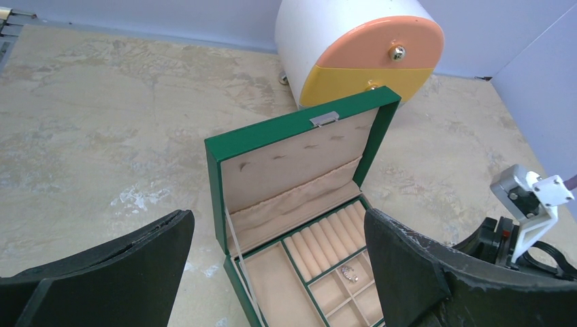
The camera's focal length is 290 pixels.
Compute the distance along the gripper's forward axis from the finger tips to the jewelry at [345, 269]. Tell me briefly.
8.5 cm.
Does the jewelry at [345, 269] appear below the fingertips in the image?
Yes.
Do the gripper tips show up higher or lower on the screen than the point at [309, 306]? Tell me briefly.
In the picture, the gripper tips appear higher than the point at [309, 306].
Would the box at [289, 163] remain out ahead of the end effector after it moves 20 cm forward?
no
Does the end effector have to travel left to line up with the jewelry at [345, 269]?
no
